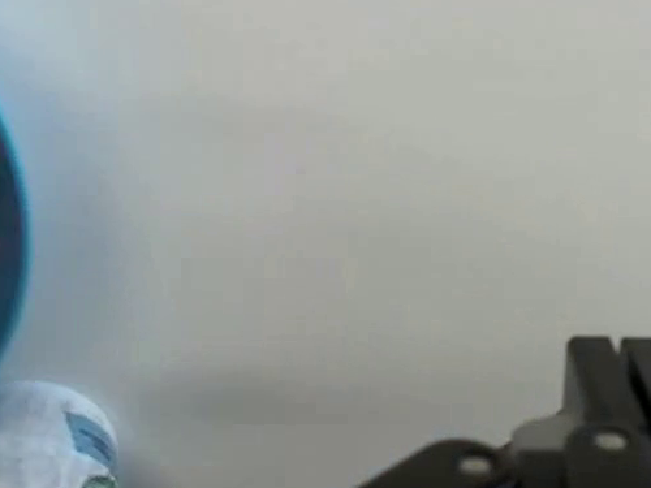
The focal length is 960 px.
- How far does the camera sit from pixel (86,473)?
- It's roughly 305 millimeters from the lens.
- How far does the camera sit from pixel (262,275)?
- It's roughly 333 millimeters from the lens.
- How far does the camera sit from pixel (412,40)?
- It's roughly 303 millimeters from the lens.
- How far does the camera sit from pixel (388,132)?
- It's roughly 315 millimeters from the lens.
